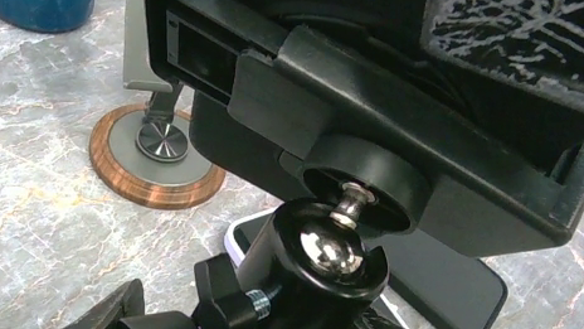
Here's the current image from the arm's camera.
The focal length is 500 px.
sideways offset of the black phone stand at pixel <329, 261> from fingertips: 2 cm to the right
